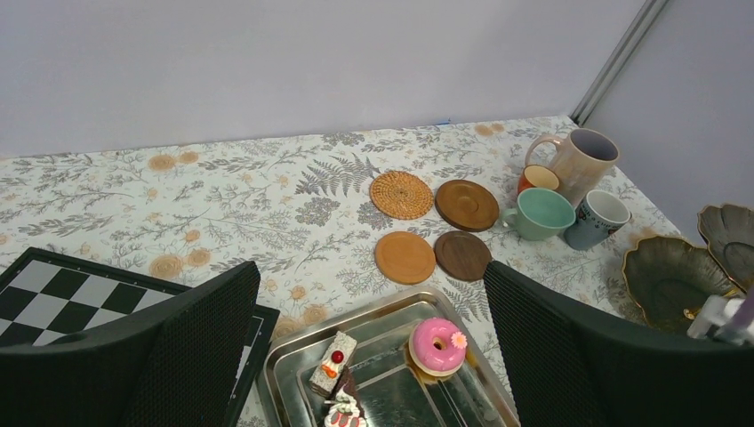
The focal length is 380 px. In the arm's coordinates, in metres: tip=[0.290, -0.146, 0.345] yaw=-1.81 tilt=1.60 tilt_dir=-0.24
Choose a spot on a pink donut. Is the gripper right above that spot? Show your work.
Pink donut: at (437, 345)
Going straight down, the gripper lands: below the image
Offset right in the image ≈ 0.128 m
Offset up in the image ≈ 0.109 m
Image right, in the arm's axes = (cos(yaw), sin(yaw)) = (cos(-1.81), sin(-1.81)) = (-0.237, -0.972)
Image up, in the arm's axes = (-sin(yaw), cos(yaw)) = (0.972, -0.237)
Move = offset right × image right + offset up × image up = 0.128 × (-0.237, -0.972) + 0.109 × (0.972, -0.237) = (0.076, -0.150) m
New position = tip + move = (0.290, -0.146) + (0.076, -0.150) = (0.366, -0.296) m
Distance to move = √(0.076² + (-0.150)²) = 0.168 m
Lined up (within 0.02 m)? 0.168 ≥ 0.02, so no
